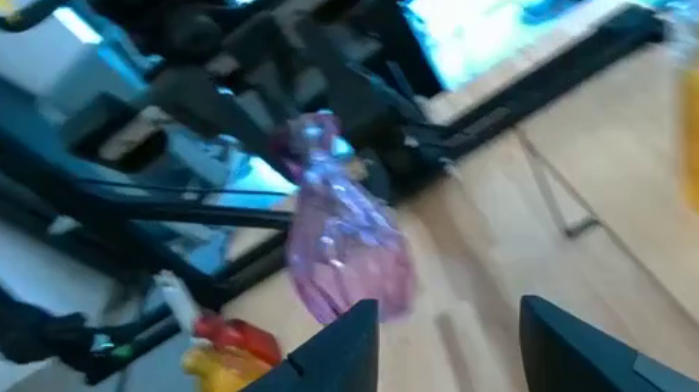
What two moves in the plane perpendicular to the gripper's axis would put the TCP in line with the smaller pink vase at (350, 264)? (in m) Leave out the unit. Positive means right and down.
(-0.039, 0.039)
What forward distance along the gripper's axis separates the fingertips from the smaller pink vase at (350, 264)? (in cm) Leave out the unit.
11.8
